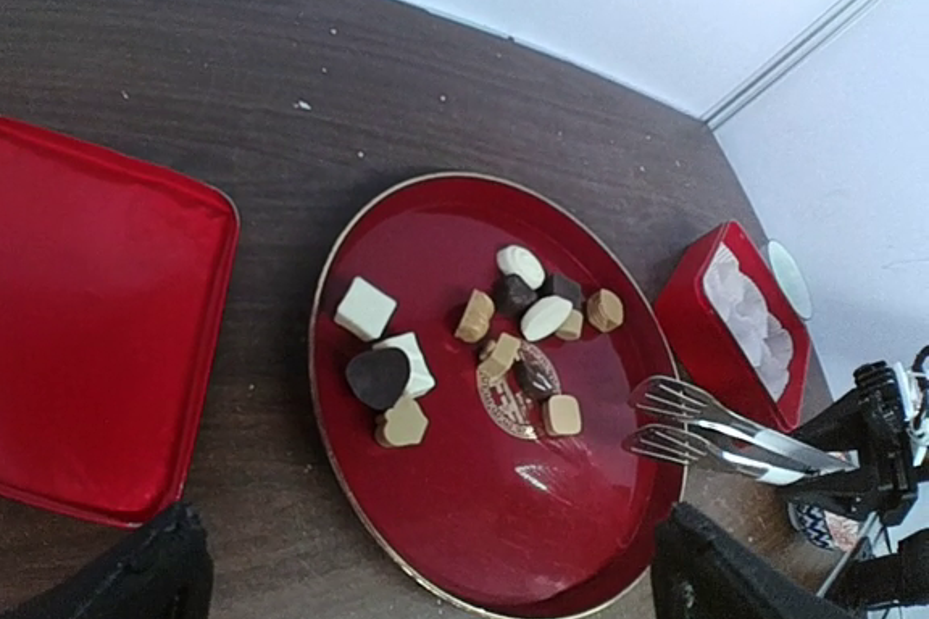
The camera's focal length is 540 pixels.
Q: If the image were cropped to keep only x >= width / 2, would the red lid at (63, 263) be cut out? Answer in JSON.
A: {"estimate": "yes"}
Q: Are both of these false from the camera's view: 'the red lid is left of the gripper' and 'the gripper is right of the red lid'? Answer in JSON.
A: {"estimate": "no"}
